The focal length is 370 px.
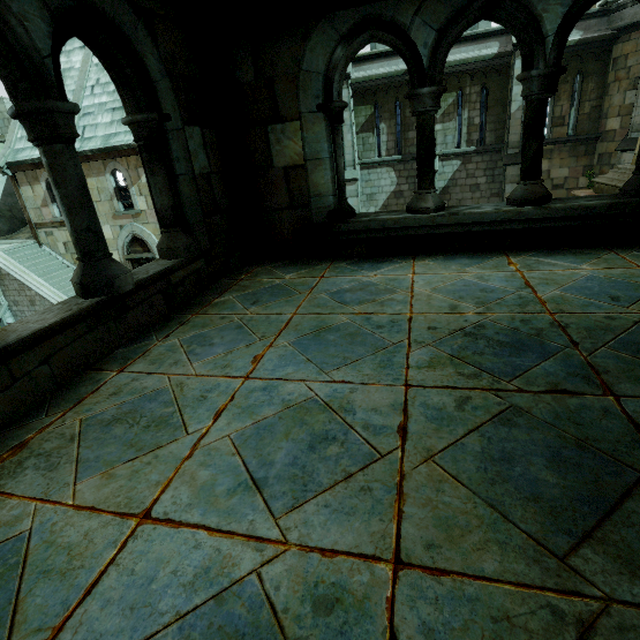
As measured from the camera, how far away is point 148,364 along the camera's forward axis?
234 centimetres

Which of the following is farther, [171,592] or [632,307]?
[632,307]

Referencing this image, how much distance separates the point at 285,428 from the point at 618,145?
18.9 m

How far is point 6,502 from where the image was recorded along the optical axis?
145cm

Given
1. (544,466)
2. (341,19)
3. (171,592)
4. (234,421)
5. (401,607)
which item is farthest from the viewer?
(341,19)

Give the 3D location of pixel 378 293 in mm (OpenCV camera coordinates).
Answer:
(481, -222, 3017)

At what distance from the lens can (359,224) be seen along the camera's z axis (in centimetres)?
389

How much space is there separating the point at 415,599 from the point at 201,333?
6.94ft

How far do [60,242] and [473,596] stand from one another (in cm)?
2332

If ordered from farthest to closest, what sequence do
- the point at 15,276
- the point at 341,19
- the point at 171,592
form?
the point at 15,276 > the point at 341,19 > the point at 171,592

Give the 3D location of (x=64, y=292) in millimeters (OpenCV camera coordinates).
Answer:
(-12621, -1390, 18083)

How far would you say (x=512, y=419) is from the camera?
5.09 ft

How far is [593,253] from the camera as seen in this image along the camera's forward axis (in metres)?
3.33

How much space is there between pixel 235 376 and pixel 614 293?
2.57 m

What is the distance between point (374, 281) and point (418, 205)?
3.53 feet

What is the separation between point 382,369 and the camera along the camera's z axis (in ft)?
6.55

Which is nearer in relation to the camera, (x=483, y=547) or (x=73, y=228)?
(x=483, y=547)

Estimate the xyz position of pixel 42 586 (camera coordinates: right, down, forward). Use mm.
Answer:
(-835, 798, 1140)

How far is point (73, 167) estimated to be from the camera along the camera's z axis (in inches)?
89.5

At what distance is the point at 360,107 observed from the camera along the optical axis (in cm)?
1719

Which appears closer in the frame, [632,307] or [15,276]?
[632,307]

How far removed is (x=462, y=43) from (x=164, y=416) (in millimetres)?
19323

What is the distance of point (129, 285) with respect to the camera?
2633mm
